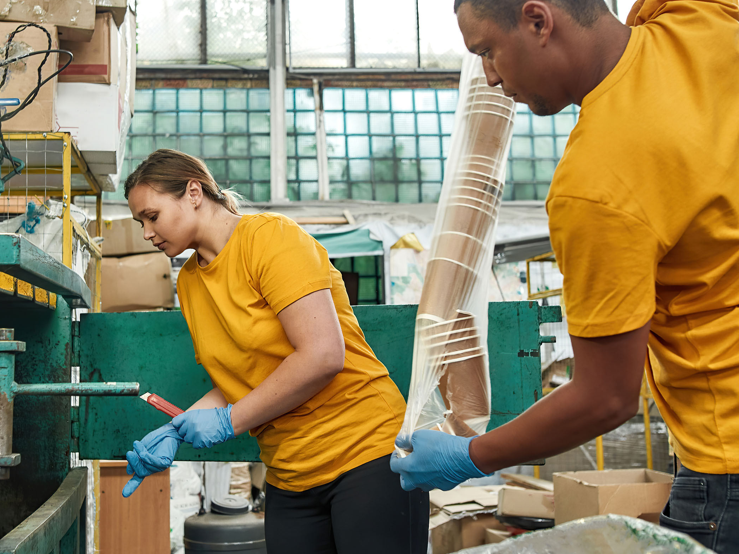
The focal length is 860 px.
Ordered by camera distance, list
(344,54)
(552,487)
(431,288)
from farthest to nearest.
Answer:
(344,54), (552,487), (431,288)

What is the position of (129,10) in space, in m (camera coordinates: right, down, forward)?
(-1.24, -1.38, 4.26)

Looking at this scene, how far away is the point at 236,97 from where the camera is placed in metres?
7.71

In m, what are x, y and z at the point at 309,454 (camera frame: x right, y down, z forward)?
(-0.12, 0.35, 1.72)

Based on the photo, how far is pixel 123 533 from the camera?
4.08m

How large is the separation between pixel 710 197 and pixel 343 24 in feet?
23.9

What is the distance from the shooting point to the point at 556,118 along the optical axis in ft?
27.1

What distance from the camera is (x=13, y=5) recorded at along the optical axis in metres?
3.42

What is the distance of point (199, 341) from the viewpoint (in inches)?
70.4

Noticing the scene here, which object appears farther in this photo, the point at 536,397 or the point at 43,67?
the point at 43,67

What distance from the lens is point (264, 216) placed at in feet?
5.89

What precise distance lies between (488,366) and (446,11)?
22.1 ft

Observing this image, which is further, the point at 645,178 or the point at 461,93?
the point at 461,93

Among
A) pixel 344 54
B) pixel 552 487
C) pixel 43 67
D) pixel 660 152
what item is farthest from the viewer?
pixel 344 54

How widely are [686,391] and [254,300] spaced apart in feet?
2.76

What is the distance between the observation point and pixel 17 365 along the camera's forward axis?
1.85 meters

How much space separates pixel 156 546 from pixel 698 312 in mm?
3534

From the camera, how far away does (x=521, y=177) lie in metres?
8.17

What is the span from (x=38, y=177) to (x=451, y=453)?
3.27 meters

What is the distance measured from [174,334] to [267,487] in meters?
0.39

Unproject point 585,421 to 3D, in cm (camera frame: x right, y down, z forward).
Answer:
(26, 18, 114)

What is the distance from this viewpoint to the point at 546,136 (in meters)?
8.29

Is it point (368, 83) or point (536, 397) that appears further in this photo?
point (368, 83)
